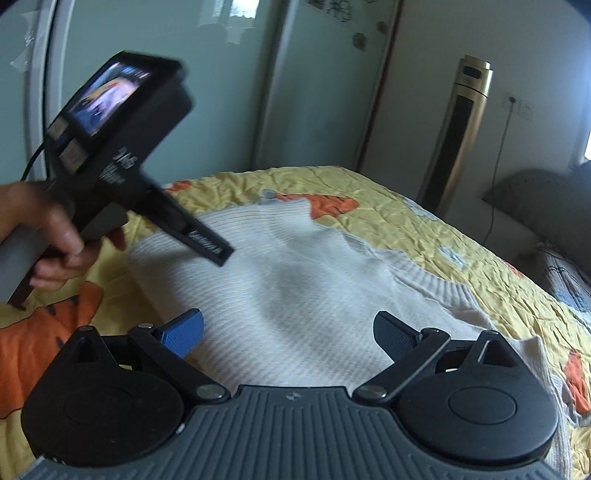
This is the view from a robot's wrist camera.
When the sweater at (296, 295) and the gold tower fan at (458, 133) are compared by camera distance, the farther is the gold tower fan.
The Euclidean distance from the gold tower fan at (458, 133) to the sweater at (296, 295) measures 35 inches.
The range from the camera to the spot at pixel (318, 292) is 10 inches.
The Euclidean distance from the spot at pixel (313, 301) to the spot at pixel (364, 164) measures 58 inches.
Looking at the spot at pixel (429, 199) and the spot at pixel (455, 300), the camera sits closer to the spot at pixel (455, 300).
The camera sees the spot at pixel (281, 106) at a depth of 36 inches.
The estimated depth of the spot at pixel (313, 301) from the camera is 10 inches.
Comparing how far the spot at pixel (364, 164) and the spot at pixel (379, 243) are from the camera, the nearer is the spot at pixel (379, 243).
